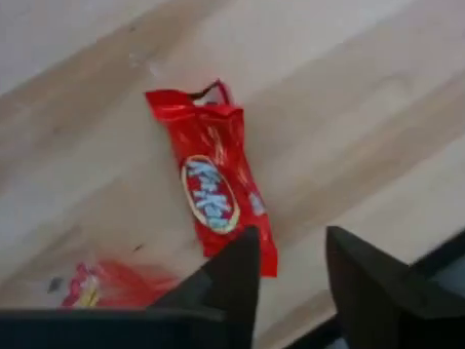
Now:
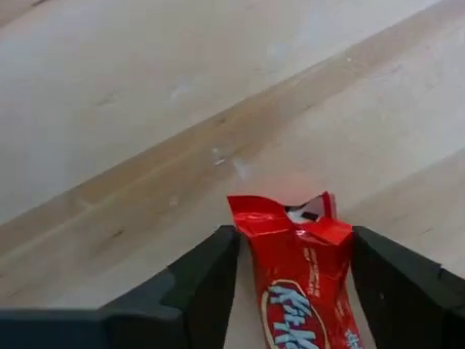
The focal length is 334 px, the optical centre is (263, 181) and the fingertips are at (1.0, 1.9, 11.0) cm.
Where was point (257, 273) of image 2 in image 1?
[175, 151]
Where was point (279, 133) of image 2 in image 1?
[183, 39]
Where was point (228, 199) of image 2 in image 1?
[145, 95]
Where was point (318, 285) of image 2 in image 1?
[223, 156]
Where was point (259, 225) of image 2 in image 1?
[172, 113]
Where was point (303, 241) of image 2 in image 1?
[206, 121]
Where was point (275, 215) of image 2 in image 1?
[184, 104]
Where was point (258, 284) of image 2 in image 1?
[177, 157]
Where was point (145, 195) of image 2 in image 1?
[78, 94]
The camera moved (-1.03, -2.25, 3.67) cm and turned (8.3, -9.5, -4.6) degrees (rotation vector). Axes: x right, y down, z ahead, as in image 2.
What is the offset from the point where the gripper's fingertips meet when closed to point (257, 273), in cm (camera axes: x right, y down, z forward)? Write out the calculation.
Match in image 1: (175, 151)
Lens distortion: small
Without the rotation = (175, 151) rotated by (-8.3, 9.5, 4.6) degrees = (233, 195)
Shift in y = 195 − 273 = -78 px
Pixels from centre = 195 − 181 = 14 px
Depth = (focal length × move down − pixels from centre × move ahead) ÷ shift = (334 × (-2.25) − 14 × 3.67) ÷ (-78) = (-751.5 − 51.38) ÷ (-78) = -802.88 ÷ (-78) = 10.3 cm
Right of the camera = (x − centre x) × depth ÷ focal length = (257 − 263) × 10.3 ÷ 334 = -0.2 cm
Down from the camera = (y − centre y) × depth ÷ focal length = (273 − 181) × 10.3 ÷ 334 = 2.8 cm
Offset = (right, down, depth) − fingertips = (-0.2, 2.8, 10.3) − (1.0, 1.9, 11.0) = (-1.2, 0.9, -0.7) cm
Between the fingers? yes
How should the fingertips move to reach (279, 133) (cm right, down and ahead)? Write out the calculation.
Match in image 1: (183, 39)
Lens distortion: small
Without the rotation = (183, 39) rotated by (-8.3, 9.5, 4.6) degrees = (251, 92)
Shift in y = 92 − 133 = -41 px
Pixels from centre = 92 − 181 = -89 px
Depth = (focal length × move down − pixels from centre × move ahead) ÷ shift = (334 × (-2.25) − (-89) × 3.67) ÷ (-41) = (-751.5 − (-326.63)) ÷ (-41) = -424.87 ÷ (-41) = 10.4 cm
Right of the camera = (x − centre x) × depth ÷ focal length = (279 − 263) × 10.4 ÷ 334 = 0.5 cm
Down from the camera = (y − centre y) × depth ÷ focal length = (133 − 181) × 10.4 ÷ 334 = -1.5 cm
Offset = (right, down, depth) − fingertips = (0.5, -1.5, 10.4) − (1.0, 1.9, 11.0) = (-0.5, -3.4, -0.6) cm
Between the fingers? no
